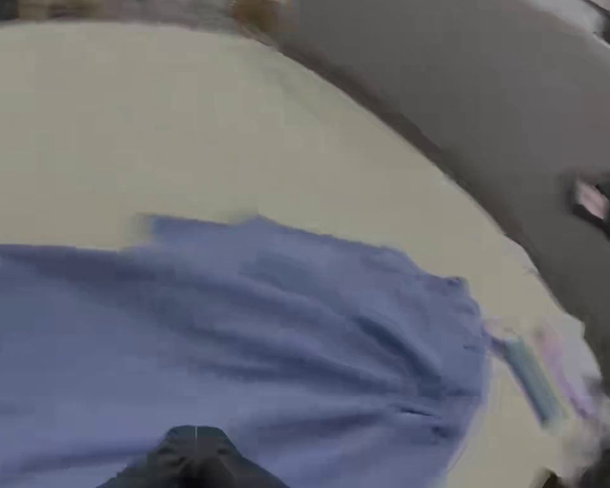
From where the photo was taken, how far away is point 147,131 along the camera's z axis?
0.49 meters

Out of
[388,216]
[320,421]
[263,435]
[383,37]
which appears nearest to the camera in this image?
[263,435]

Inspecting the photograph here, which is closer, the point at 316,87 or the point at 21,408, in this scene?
the point at 21,408

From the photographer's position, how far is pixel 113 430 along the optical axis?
7.28 inches

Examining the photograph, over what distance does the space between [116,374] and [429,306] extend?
0.36 meters

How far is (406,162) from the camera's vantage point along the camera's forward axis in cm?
84.3

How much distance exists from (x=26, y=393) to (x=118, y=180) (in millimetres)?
279

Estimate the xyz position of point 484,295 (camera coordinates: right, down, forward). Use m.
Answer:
(0.298, 0.075, 0.555)

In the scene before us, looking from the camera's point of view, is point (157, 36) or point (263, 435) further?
point (157, 36)

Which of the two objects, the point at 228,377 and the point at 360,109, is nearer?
the point at 228,377

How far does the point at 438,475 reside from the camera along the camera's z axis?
0.28 meters

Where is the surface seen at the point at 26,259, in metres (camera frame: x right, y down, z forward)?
(-0.230, 0.009, 0.238)

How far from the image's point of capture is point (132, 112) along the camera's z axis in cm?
51.4

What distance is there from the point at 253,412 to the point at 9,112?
0.54 meters

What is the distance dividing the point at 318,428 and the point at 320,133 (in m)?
0.60

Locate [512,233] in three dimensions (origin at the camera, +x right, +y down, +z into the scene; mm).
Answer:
(495, -32, 782)

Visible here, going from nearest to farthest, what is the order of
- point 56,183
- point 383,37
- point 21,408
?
1. point 21,408
2. point 56,183
3. point 383,37

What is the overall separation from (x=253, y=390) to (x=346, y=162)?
1.688 feet

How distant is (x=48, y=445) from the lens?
0.15 meters

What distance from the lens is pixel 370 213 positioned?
0.57 m

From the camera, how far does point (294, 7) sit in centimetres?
121.3

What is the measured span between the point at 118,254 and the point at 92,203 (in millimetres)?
96

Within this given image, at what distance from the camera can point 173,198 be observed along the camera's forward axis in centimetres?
39.7
